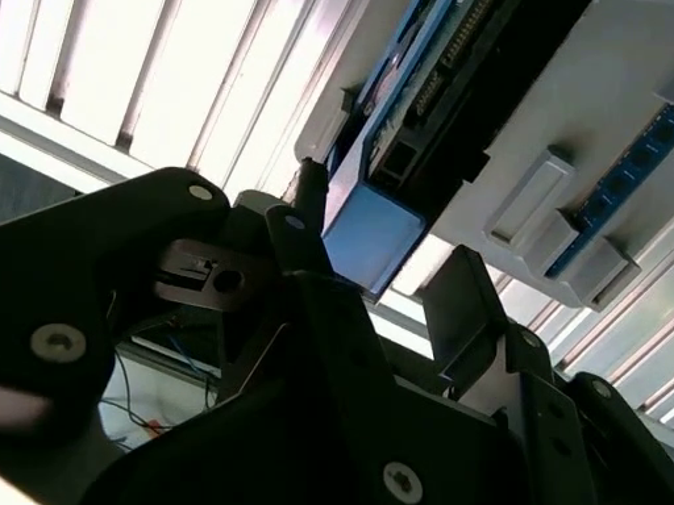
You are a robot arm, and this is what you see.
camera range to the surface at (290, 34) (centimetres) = 26.3
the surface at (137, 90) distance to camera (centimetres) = 28.1
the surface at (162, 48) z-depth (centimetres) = 27.0
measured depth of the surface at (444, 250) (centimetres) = 31.6
